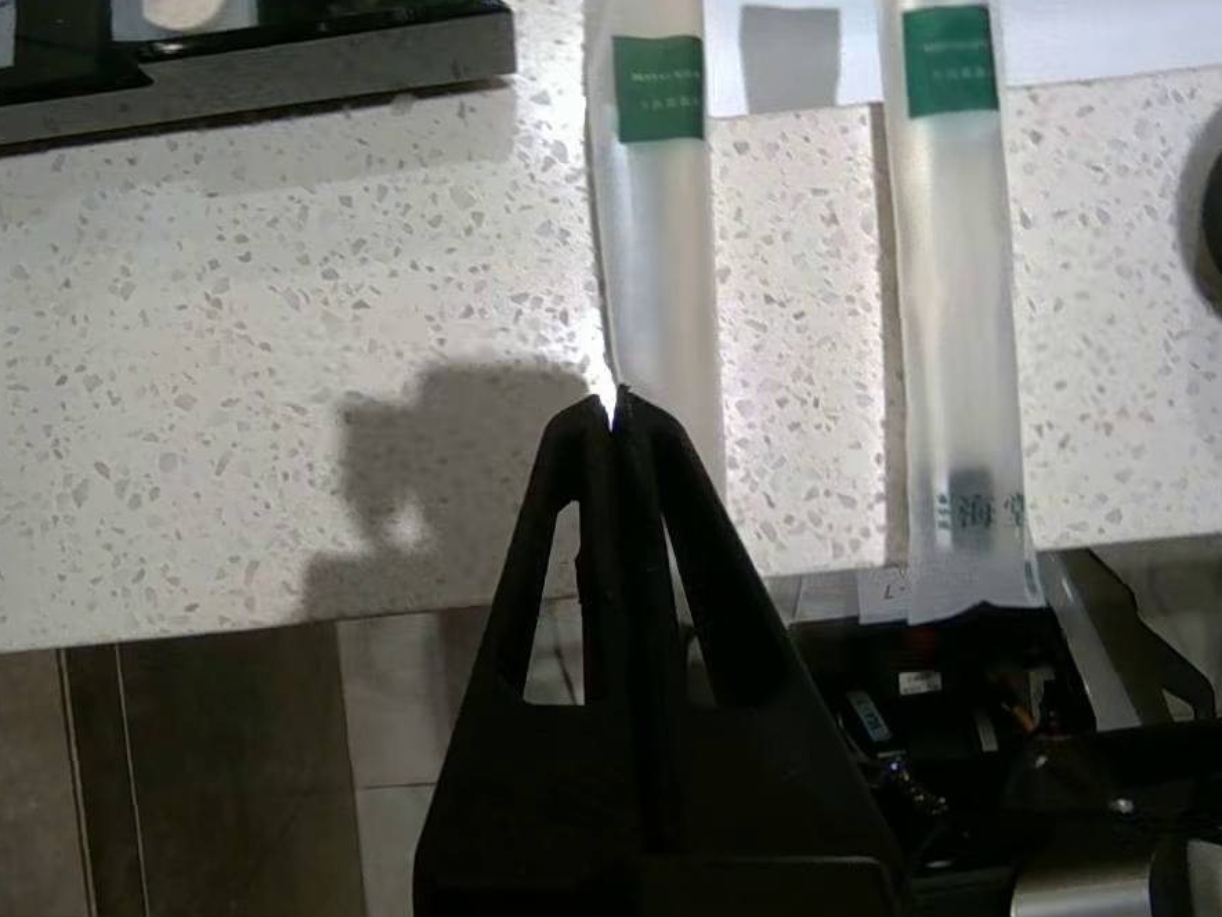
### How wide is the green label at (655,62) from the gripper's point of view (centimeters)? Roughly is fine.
Approximately 2 centimeters.

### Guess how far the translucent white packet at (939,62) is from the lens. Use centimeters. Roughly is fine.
About 23 centimeters.

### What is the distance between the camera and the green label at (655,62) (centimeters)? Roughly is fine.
24 centimeters, roughly.

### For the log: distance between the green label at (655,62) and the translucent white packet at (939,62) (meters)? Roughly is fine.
roughly 0.07 meters

